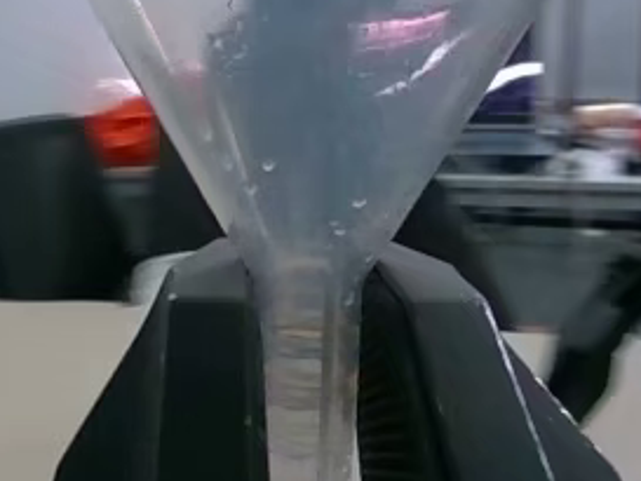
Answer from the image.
As far as I can tell, the spot at pixel (442, 378) is 2.8 in from the camera.
Looking through the camera, the spot at pixel (264, 259) is about 3.4 in away.
The spot at pixel (163, 332) has a depth from the camera of 2.9 in.
